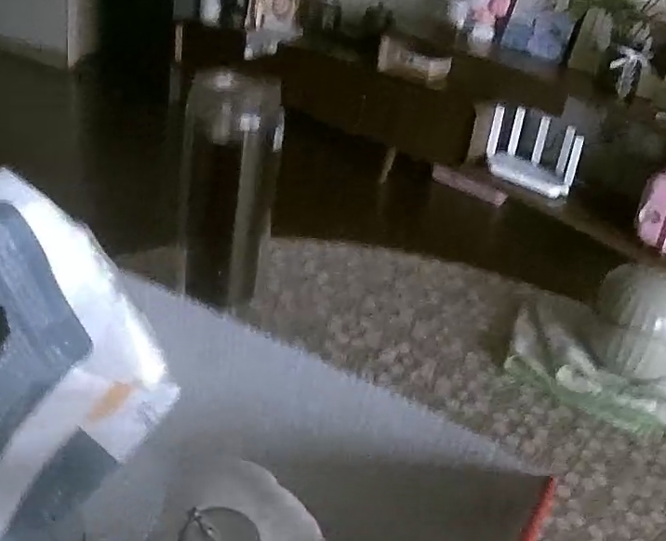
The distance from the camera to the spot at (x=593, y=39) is 6ft.
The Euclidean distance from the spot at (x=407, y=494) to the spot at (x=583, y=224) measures 5ft.
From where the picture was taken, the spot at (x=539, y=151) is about 6ft away.
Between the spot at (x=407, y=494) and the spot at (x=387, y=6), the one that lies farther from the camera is the spot at (x=387, y=6).
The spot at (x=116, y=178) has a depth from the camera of 6ft.
